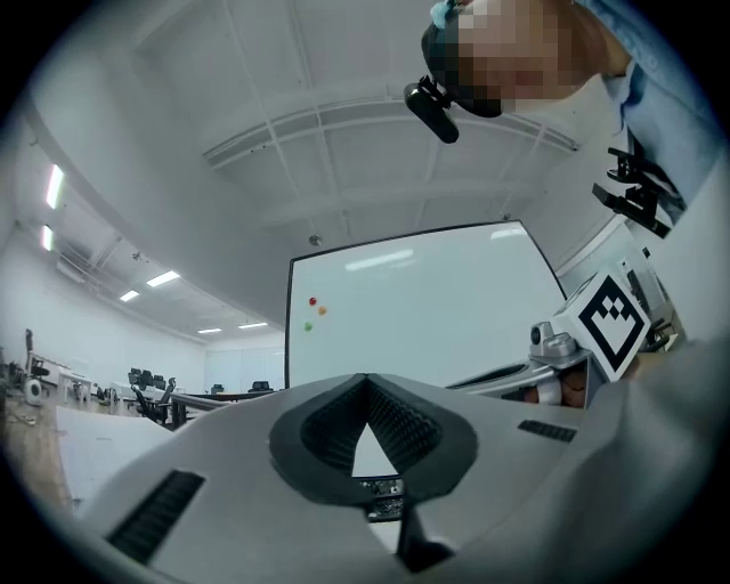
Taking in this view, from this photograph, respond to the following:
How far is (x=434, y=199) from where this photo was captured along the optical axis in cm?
263.3

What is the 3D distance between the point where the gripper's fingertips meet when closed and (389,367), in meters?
0.45

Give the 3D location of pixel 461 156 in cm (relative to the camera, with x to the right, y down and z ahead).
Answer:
(142.7, -202.9, 195.4)

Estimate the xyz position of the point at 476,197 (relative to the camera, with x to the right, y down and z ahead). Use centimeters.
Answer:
(204.7, -176.3, 260.8)

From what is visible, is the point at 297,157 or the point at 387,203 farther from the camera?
the point at 387,203

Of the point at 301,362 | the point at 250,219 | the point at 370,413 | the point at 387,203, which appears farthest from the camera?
the point at 387,203

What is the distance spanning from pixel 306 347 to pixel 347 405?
1.860 ft

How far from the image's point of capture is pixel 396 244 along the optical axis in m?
0.72

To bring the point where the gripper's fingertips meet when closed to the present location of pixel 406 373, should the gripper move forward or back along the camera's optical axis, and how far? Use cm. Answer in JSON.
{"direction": "forward", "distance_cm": 39.3}

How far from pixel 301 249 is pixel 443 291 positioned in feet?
10.41

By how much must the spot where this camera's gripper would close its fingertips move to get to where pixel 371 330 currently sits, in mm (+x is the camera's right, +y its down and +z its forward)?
(13, 75, 472)

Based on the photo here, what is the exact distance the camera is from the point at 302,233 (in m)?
2.93

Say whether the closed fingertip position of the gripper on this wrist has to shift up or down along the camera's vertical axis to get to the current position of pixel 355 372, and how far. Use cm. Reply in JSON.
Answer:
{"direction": "down", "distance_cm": 20.7}

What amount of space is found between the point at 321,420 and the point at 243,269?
271.4 centimetres

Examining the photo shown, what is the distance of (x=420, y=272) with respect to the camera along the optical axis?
64.3 centimetres

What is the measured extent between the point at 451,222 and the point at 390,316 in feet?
11.10

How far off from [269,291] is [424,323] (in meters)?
2.81

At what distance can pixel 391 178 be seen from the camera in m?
2.29

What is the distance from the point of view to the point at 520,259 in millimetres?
587

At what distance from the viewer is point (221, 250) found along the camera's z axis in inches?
69.02

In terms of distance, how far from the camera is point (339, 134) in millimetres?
1644

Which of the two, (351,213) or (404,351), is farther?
(351,213)

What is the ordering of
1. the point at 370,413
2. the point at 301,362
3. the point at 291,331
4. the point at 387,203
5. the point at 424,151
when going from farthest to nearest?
the point at 387,203 → the point at 424,151 → the point at 291,331 → the point at 301,362 → the point at 370,413

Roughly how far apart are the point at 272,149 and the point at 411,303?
96.61 inches

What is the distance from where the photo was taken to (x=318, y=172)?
6.772 feet

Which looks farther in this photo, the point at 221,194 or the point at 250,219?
the point at 250,219

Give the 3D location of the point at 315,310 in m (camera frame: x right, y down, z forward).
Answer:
(-0.194, 0.069, 0.650)
